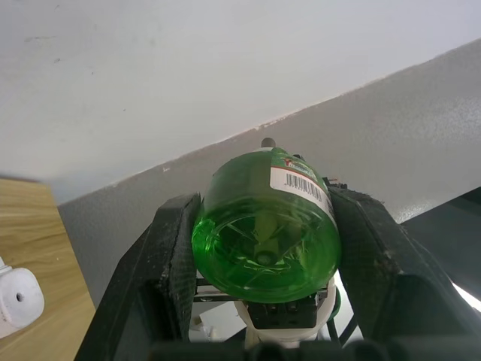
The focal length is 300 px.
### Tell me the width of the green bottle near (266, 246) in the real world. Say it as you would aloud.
Four centimetres

